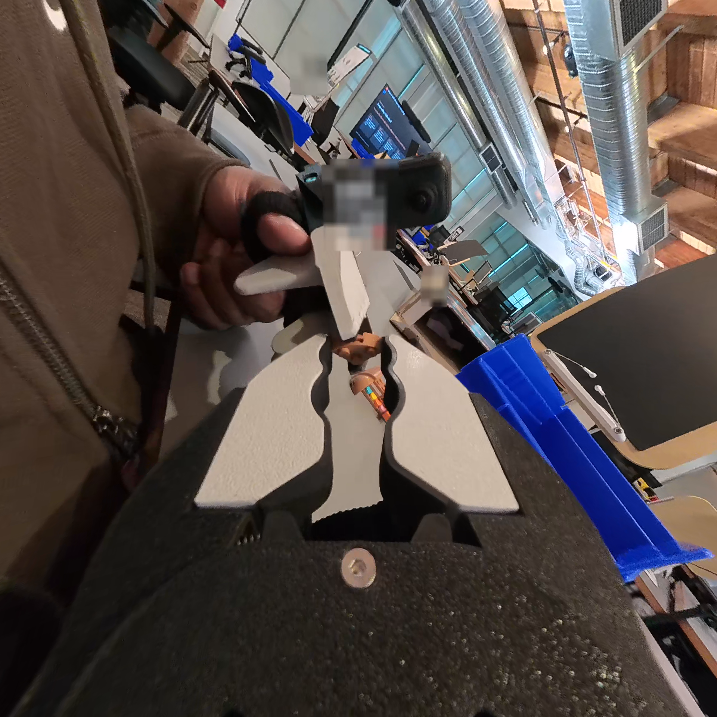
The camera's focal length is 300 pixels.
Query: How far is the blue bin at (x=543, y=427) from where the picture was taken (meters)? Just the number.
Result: 0.516
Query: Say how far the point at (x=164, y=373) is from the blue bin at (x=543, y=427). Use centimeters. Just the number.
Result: 55.9
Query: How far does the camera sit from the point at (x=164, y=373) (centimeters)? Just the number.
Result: 17.9
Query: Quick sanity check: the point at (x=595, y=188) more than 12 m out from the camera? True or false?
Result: False.
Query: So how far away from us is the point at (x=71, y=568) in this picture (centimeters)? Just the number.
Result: 10.6
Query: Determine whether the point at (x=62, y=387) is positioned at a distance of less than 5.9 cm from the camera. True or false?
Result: False.
